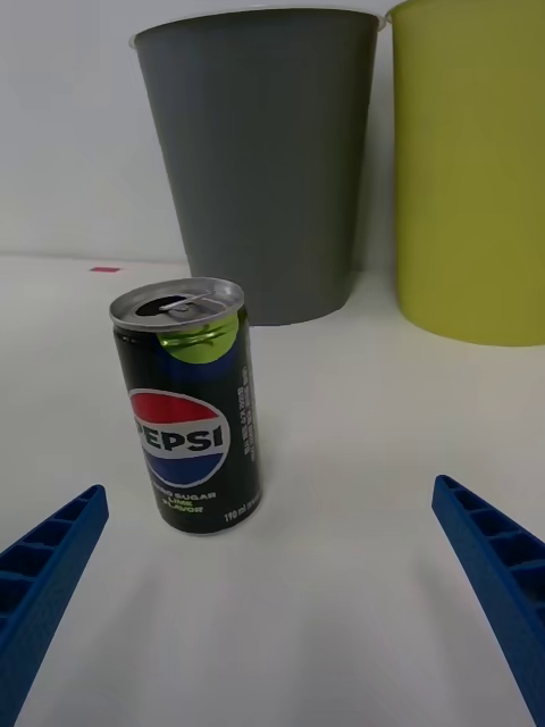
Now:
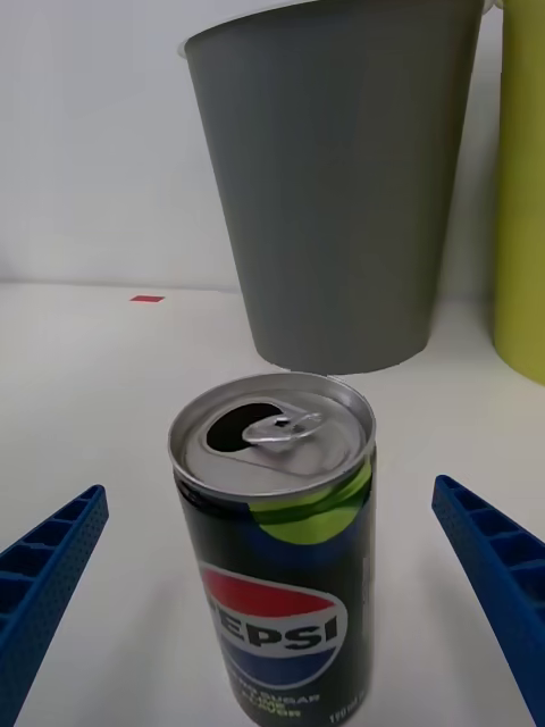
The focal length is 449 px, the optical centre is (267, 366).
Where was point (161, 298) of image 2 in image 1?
[118, 269]
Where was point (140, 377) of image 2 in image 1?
[96, 329]
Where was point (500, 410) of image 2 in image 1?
[391, 349]
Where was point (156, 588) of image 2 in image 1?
[105, 464]
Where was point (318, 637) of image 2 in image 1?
[209, 442]
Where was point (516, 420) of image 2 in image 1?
[401, 355]
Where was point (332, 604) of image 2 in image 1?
[216, 415]
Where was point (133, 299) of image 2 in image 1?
[91, 269]
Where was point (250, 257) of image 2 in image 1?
[192, 223]
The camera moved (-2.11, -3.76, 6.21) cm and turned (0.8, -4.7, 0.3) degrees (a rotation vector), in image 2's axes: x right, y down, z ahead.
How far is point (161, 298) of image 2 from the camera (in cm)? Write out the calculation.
Same point in image 1: (118, 269)
Lens distortion: small
Without the rotation = (118, 269) rotated by (-0.8, 4.7, -0.3) degrees = (158, 278)
Shift in y = 278 - 298 = -20 px
Pixels from centre = 278 - 366 = -88 px
Depth = (focal length * move down - pixels from centre * move ahead) / shift = (449 * (-3.76) - (-88) * 6.21) / (-20) = (-1688.24 - (-546.48)) / (-20) = -1141.76 / (-20) = 57.1 cm
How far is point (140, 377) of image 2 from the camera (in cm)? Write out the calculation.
Same point in image 1: (96, 329)
Lens distortion: small
Without the rotation = (96, 329) rotated by (-0.8, 4.7, -0.3) degrees = (137, 337)
Shift in y = 337 - 377 = -40 px
Pixels from centre = 337 - 366 = -29 px
Depth = (focal length * move down - pixels from centre * move ahead) / shift = (449 * (-3.76) - (-29) * 6.21) / (-40) = (-1688.24 - (-180.09)) / (-40) = -1508.15 / (-40) = 37.7 cm
